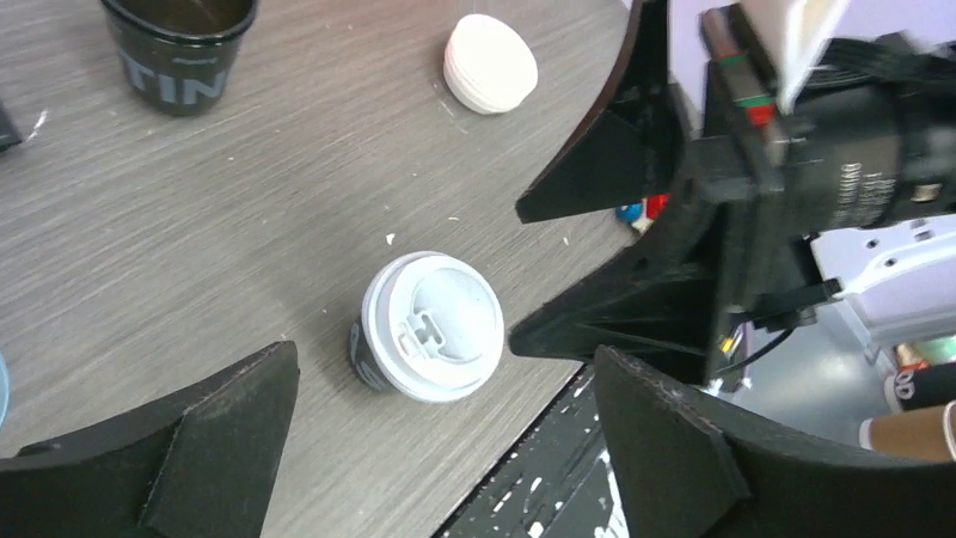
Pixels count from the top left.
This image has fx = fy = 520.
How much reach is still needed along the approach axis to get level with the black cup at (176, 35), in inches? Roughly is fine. 8 inches
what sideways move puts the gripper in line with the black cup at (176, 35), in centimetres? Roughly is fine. 15 centimetres left
